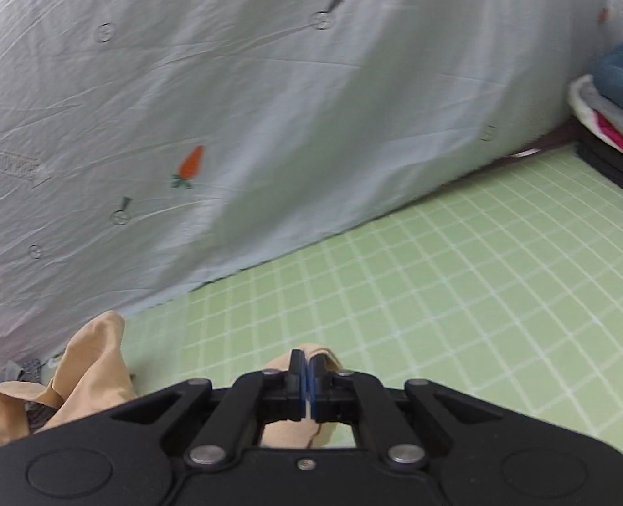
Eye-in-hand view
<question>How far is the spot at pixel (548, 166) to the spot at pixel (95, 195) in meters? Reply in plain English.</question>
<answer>Estimated: 0.756 m.</answer>
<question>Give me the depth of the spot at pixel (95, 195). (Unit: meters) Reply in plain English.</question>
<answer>The spot at pixel (95, 195) sits about 0.444 m away.</answer>
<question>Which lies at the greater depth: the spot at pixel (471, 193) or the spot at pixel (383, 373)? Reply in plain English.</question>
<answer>The spot at pixel (471, 193).</answer>
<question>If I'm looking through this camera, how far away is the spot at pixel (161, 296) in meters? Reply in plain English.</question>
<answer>Looks like 0.537 m.</answer>
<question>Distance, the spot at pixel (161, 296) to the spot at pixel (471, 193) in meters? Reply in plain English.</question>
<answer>It's about 0.538 m.</answer>
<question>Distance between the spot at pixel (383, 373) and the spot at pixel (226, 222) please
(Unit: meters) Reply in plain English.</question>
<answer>0.321 m</answer>
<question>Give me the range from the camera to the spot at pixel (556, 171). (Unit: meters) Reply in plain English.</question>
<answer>That's 0.460 m.</answer>
